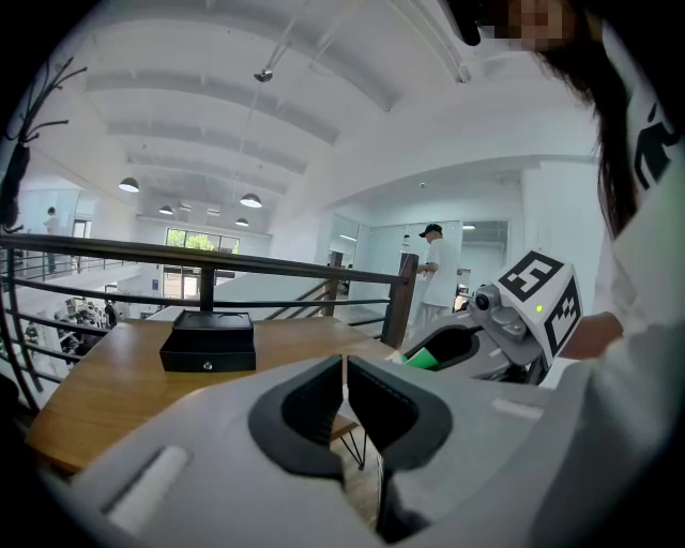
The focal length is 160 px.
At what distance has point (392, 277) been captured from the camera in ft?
4.844

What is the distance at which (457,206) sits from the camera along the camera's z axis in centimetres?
278.3

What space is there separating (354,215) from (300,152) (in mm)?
2101

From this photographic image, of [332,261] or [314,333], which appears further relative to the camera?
[332,261]

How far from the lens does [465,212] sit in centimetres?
270.1

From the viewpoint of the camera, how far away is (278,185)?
14.548 feet

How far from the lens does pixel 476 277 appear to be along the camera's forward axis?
472.1 cm

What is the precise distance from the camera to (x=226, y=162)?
310.7cm

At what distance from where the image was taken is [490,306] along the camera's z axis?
5.04 inches

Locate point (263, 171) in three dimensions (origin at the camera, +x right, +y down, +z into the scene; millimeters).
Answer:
(-2208, -2858, 3716)

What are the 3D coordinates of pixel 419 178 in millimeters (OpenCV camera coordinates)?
(853, -1120, 1591)

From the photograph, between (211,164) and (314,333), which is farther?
(211,164)

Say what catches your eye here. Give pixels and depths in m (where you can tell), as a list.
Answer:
- box (207, 340): 0.369 m
- metal railing (214, 257): 0.584 m
- person (434, 274)

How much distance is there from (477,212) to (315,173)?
3609mm

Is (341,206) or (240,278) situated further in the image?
(341,206)

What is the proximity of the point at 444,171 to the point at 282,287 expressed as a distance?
2.512 meters

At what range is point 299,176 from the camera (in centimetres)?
400.6

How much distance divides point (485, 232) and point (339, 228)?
4.479 meters
